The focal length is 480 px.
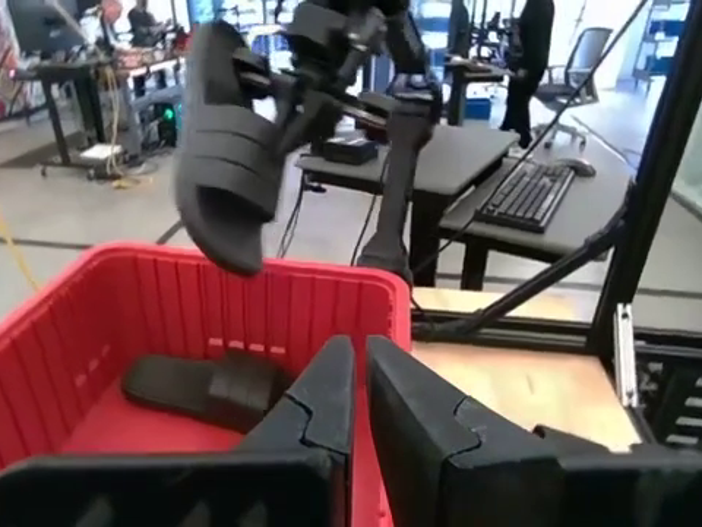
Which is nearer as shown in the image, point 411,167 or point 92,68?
point 411,167

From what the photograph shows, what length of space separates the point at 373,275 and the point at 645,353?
1.645ft

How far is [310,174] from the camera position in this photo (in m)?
1.277

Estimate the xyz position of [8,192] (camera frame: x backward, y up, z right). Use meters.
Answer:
(-3.433, 0.550, -2.648)

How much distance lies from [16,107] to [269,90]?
598.1cm

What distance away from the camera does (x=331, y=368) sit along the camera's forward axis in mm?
86

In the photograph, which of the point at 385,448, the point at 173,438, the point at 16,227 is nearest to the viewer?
the point at 385,448

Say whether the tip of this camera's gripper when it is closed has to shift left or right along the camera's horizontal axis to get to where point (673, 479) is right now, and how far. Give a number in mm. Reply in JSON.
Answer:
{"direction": "right", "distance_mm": 23}

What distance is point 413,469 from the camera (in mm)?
74

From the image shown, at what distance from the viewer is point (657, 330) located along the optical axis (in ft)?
2.776

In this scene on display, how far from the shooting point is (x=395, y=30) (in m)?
0.572

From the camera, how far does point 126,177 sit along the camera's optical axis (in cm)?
381.8

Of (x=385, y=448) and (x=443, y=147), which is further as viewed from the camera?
(x=443, y=147)

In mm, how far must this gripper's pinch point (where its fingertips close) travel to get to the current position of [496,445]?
52

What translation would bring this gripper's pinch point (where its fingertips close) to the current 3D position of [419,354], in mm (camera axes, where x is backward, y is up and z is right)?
(-692, -133, 110)

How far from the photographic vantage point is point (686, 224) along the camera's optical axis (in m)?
3.435

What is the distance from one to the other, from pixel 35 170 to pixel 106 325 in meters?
4.129

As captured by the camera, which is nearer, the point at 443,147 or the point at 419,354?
the point at 419,354

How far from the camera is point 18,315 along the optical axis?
48.3 cm

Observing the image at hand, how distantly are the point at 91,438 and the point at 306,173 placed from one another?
2.890 feet

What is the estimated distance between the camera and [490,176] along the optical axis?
1326mm

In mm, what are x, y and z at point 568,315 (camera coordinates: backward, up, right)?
(-891, -95, 393)

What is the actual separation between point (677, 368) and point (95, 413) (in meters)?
0.889

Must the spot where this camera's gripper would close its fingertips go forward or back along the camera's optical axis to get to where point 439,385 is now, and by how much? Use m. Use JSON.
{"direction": "back", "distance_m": 0.031}

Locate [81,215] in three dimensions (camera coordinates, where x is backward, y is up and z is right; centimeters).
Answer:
(-312.1, 32.9, -186.4)

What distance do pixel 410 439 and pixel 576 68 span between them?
18.268 feet

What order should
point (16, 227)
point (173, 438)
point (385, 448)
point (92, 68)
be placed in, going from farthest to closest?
point (92, 68), point (16, 227), point (173, 438), point (385, 448)
